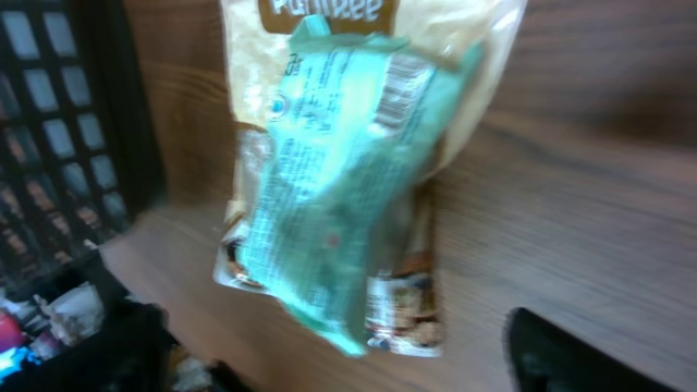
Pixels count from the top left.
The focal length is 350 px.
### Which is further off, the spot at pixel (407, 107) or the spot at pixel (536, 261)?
The spot at pixel (536, 261) lies farther out.

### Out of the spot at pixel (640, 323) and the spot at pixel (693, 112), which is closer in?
The spot at pixel (693, 112) is closer to the camera.

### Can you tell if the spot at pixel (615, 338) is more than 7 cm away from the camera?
yes

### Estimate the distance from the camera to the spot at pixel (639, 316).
The spot at pixel (639, 316) sits about 12.8 cm away.

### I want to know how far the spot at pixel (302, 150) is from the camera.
Its depth is about 14.2 cm.

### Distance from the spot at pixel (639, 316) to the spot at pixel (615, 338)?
Best guess: 1.4 cm.

